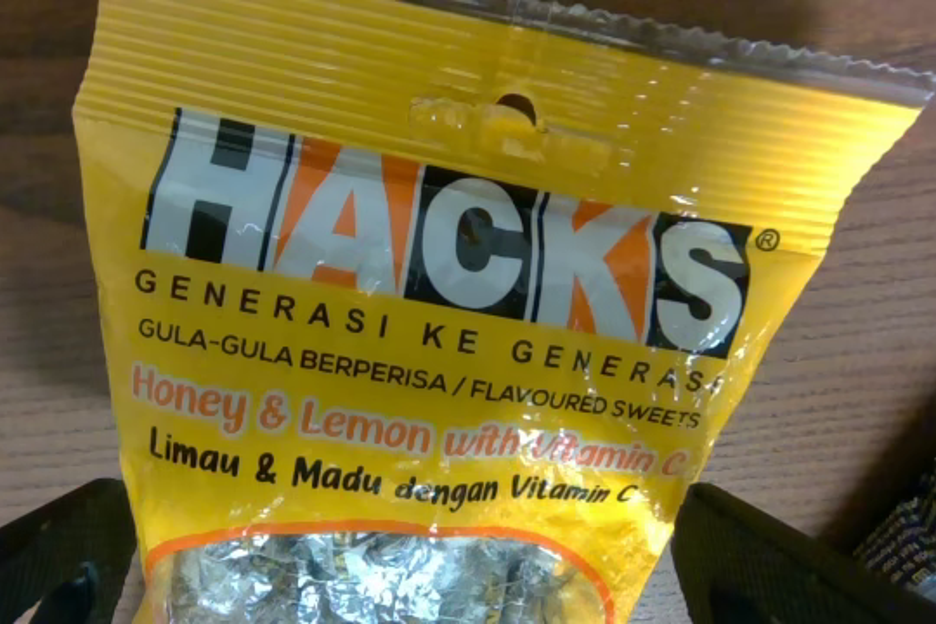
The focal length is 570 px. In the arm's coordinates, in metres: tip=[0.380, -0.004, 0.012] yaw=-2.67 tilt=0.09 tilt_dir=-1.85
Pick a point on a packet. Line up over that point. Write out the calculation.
Packet: at (461, 210)
Where the gripper would land: (394, 511)
Error right in the image ≈ 0.009 m
Error up in the image ≈ 0.051 m
Image right, in the arm's axes = (cos(yaw), sin(yaw)) = (cos(-2.67), sin(-2.67)) = (-0.891, -0.454)
Image up, in the arm's axes = (-sin(yaw), cos(yaw)) = (0.454, -0.891)
Move = error right · image right + error up · image up = 0.009 · (-0.891, -0.454) + 0.051 · (0.454, -0.891) = (0.015, -0.050) m
Target = tip + move = (0.380, -0.004) + (0.015, -0.050) = (0.395, -0.054) m
Distance to move = √(0.015² + (-0.050)²) = 0.052 m
Already lined up (within 0.02 m)? 0.052 ≥ 0.02, so no
